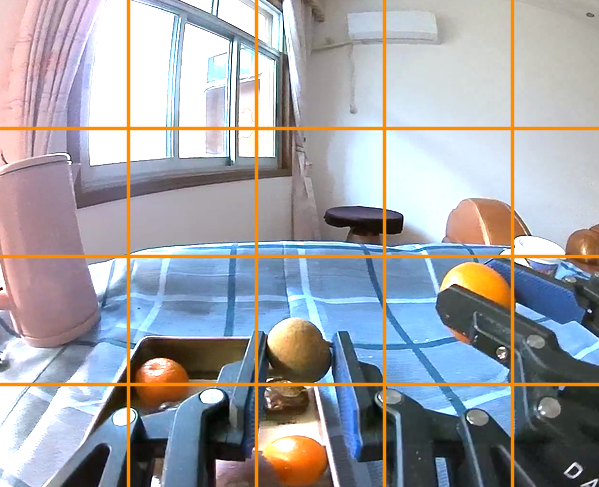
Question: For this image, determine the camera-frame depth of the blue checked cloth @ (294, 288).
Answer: roughly 40.7 cm

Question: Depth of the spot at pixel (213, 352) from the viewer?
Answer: roughly 23.7 cm

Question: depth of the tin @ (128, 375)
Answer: roughly 18.7 cm

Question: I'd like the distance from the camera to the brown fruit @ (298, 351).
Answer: roughly 10.3 cm

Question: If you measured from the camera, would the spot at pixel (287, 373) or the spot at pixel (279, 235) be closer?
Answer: the spot at pixel (287, 373)

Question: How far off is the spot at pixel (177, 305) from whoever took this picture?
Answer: roughly 36.5 cm

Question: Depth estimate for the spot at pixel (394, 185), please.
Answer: roughly 248.3 cm

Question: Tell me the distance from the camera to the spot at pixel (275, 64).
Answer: roughly 214.5 cm

